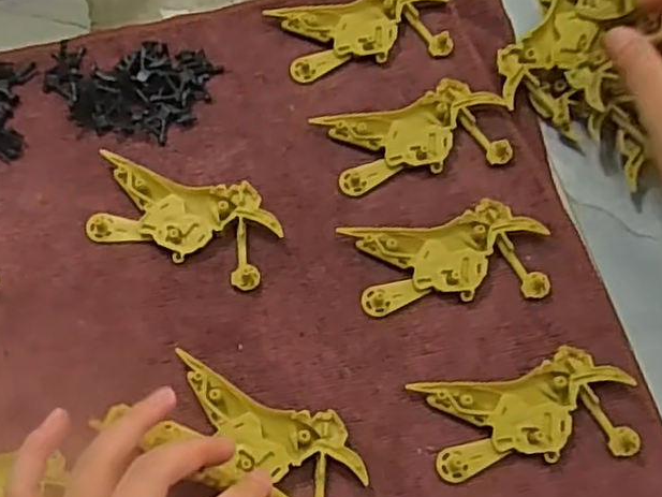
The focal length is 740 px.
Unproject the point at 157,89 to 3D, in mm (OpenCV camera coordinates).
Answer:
(-99, -89, 412)

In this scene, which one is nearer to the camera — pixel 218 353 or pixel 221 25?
pixel 218 353

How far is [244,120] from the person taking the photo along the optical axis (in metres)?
0.42

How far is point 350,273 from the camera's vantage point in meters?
0.39

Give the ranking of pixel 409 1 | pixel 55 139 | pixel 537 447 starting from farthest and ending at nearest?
1. pixel 409 1
2. pixel 55 139
3. pixel 537 447

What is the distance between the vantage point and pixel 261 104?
42.8 cm

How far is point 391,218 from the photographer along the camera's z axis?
40.4 centimetres

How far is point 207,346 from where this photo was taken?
369 millimetres

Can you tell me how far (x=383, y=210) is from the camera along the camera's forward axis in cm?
40.5

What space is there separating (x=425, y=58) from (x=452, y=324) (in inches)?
6.44

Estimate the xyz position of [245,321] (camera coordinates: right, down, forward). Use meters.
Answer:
(-0.045, 0.038, 0.377)

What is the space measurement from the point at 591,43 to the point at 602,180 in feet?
0.25

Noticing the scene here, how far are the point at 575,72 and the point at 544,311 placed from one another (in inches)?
5.32

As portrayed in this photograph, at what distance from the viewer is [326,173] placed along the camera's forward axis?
41.2 centimetres

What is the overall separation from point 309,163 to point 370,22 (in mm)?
97

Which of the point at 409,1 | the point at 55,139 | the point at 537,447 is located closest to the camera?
the point at 537,447

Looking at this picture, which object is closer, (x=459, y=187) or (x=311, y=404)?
(x=311, y=404)

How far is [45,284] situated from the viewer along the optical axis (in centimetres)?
37.1

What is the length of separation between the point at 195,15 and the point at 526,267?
24.4 centimetres

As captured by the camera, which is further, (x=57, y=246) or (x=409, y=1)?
(x=409, y=1)

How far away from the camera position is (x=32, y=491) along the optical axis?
0.863ft

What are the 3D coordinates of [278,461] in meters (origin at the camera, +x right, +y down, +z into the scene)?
(-0.025, 0.100, 0.341)

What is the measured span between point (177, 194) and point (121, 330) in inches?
3.07
